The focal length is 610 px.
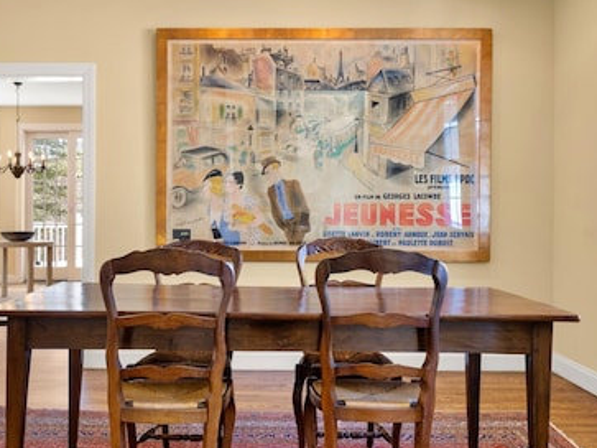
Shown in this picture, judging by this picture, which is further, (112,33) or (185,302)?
(112,33)

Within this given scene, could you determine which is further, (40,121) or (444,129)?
(40,121)

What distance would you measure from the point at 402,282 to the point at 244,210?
50.2 inches

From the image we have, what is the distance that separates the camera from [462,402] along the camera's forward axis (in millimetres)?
3640

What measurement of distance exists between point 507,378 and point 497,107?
1944mm

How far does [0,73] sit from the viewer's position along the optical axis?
4.40 meters

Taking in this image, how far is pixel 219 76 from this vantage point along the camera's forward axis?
4424mm

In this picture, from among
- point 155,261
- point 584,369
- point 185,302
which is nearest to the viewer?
point 155,261

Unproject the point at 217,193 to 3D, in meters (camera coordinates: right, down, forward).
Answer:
(-0.59, -0.22, 4.39)

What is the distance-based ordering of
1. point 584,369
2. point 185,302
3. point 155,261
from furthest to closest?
point 584,369
point 185,302
point 155,261

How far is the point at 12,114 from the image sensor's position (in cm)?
949

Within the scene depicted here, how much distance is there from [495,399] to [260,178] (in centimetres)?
217

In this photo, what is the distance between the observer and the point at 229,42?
4.43 m

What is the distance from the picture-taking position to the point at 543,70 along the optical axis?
4.53m

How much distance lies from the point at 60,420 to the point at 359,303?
1.91 meters

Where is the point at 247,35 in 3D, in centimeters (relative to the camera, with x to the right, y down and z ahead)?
(-37, -136, 443)

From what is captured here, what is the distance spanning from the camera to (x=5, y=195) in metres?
9.52

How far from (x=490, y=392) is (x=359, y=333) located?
88.7 inches

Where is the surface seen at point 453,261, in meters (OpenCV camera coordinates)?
(1.12, 0.27, 4.44)

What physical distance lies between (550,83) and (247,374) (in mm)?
3040

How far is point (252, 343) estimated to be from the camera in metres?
2.08

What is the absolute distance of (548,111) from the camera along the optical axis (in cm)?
452

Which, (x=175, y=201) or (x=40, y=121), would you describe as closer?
(x=175, y=201)
